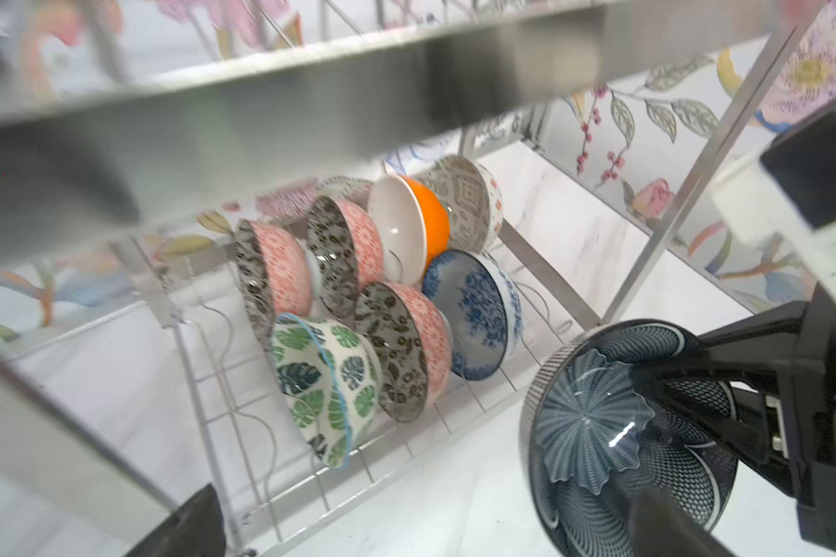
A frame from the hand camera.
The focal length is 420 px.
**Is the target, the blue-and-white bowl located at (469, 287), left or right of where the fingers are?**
Easy: right.

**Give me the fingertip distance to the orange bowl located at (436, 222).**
The gap is 13.3 in.

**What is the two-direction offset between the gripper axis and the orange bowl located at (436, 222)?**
Go 0.3 in right and 2.2 in down.

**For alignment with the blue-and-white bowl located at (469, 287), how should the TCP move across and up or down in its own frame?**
Move 1.6 in right and 4.2 in down.

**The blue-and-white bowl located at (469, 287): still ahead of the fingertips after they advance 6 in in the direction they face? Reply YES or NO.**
YES

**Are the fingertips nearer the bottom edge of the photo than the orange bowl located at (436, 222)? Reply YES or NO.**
YES.

